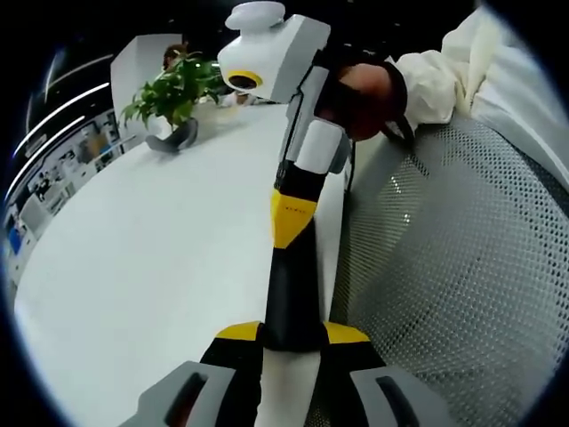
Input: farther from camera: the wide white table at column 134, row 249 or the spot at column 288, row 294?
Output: the wide white table
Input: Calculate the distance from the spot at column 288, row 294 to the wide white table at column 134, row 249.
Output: 20.4 centimetres
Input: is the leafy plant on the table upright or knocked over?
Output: Upright
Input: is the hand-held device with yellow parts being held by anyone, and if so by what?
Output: Yes, by a person's hand.
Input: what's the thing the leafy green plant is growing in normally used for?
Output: It's a pot, used to hold a growing plant.
